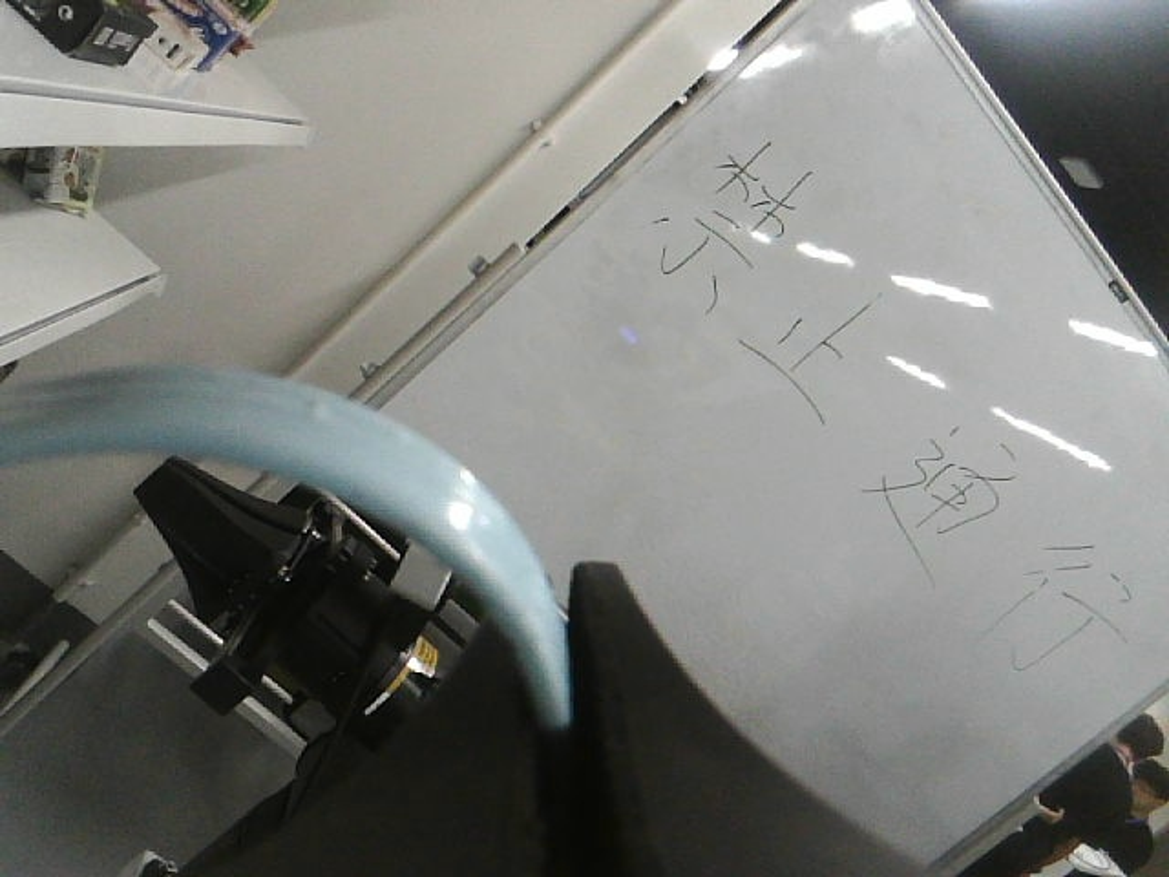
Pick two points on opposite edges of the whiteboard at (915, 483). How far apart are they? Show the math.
Physical span ≈ 101.5 cm
Endpoints: (627, 183), (1134, 711)
Apparent span = √((1134 - 627)² + (711 - 183)²) = 732 px
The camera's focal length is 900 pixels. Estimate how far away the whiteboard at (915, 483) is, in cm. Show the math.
Depth = focal length × physical span / apparent span = 900 × 101.5 / 732 = 124.8 cm
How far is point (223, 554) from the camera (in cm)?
42.5
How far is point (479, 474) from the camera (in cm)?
120.9
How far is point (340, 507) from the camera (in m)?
0.48
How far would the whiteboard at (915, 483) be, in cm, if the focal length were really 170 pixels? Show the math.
Depth = focal length × physical span / apparent span = 170 × 101.5 / 732 = 23.6 cm
